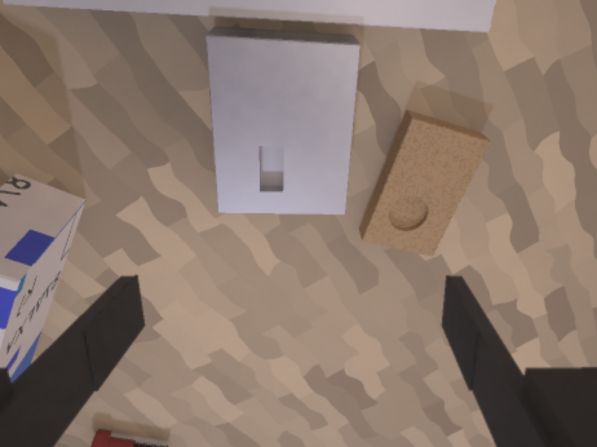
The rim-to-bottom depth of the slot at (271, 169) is 0.7cm.
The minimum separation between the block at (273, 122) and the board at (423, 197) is 1.7cm.
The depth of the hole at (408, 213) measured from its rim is 0.4cm.
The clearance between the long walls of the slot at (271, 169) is 1.0cm.
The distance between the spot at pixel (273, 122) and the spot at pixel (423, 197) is 8.6cm.
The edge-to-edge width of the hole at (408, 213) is 2.1cm.
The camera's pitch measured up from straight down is 30°.
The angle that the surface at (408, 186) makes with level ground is 0°.
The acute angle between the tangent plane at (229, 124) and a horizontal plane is 0°.
